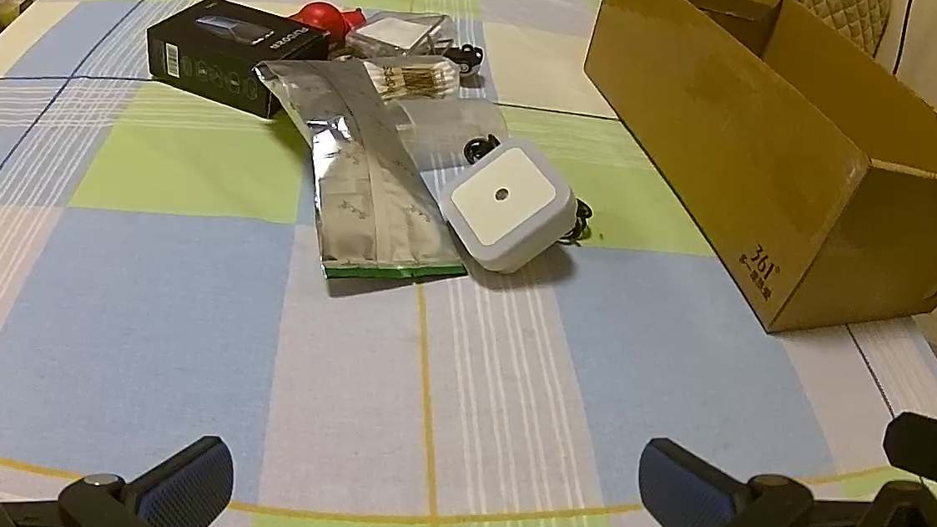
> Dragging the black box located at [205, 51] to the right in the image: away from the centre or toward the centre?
toward the centre
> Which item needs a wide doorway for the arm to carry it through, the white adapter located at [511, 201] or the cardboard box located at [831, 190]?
the cardboard box
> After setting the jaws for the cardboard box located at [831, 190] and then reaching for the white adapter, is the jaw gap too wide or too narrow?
too wide
